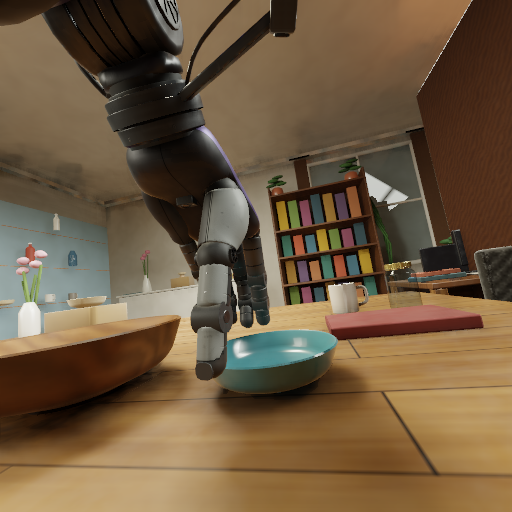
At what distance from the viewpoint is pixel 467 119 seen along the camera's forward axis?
65.78 inches

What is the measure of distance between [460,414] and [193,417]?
0.242 metres

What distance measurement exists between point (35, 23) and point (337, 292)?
294.8 centimetres

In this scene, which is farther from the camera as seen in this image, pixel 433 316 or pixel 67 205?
pixel 67 205

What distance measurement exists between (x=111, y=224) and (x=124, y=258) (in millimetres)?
830

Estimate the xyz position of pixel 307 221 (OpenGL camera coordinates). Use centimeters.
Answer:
(79.4, 53.2, -366.5)

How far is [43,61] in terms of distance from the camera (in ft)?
6.961

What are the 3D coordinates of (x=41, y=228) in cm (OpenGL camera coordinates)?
(-271.0, 34.7, -300.5)

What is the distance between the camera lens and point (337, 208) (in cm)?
359.2

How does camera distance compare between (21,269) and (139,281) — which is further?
(139,281)

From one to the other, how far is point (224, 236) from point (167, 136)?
103 mm

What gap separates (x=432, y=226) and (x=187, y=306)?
396.9 cm

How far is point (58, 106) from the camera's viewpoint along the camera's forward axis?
2.601 meters

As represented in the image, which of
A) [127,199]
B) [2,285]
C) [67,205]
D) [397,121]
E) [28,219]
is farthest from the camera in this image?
[127,199]

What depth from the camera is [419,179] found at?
12.426ft

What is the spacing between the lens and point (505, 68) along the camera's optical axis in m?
1.336

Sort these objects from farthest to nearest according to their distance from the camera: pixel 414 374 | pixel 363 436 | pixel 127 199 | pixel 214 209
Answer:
pixel 127 199, pixel 414 374, pixel 214 209, pixel 363 436

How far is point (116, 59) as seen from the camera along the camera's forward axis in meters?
0.200

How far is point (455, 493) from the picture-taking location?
129 mm

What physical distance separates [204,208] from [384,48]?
3.318 m

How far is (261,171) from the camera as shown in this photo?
14.729 feet

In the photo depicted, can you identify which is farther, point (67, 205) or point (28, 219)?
point (67, 205)

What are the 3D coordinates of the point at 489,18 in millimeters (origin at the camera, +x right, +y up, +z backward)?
(1357, 1380, -1382)
